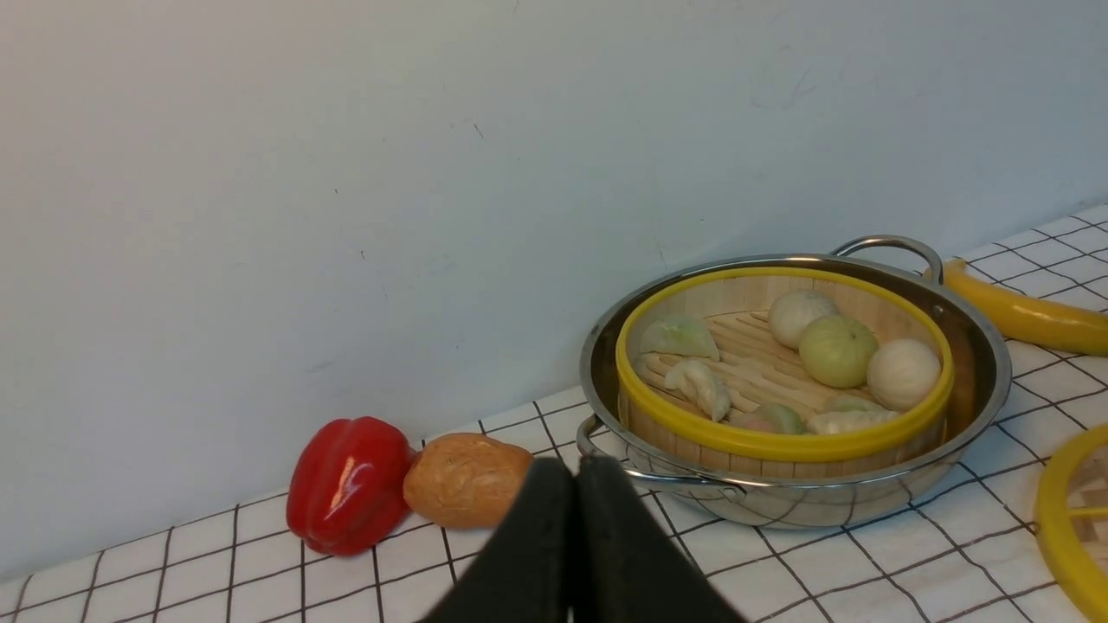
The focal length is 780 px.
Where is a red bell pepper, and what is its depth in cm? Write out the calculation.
Position in the image: (344, 507)
Edge pixels: (343, 555), (356, 419)
Apparent size = √((356 − 343)² + (555 − 419)²) = 137 px
True size ≈ 9.0 cm
Distance = focal length × true size / apparent size = 780 × 9.0 / 137 = 51.2 cm
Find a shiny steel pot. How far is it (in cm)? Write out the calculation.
Position in the image: (775, 503)
Edge pixels: (579, 427), (1007, 355)
Apparent size = √((1007 − 579)² + (427 − 355)²) = 434 px
True size ≈ 27.4 cm
Distance = focal length × true size / apparent size = 780 × 27.4 / 434 = 49.2 cm
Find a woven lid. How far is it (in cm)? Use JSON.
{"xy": [1071, 504], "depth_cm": 46.1}
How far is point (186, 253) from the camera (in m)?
0.505
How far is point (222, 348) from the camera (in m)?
0.543
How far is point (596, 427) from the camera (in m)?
0.540
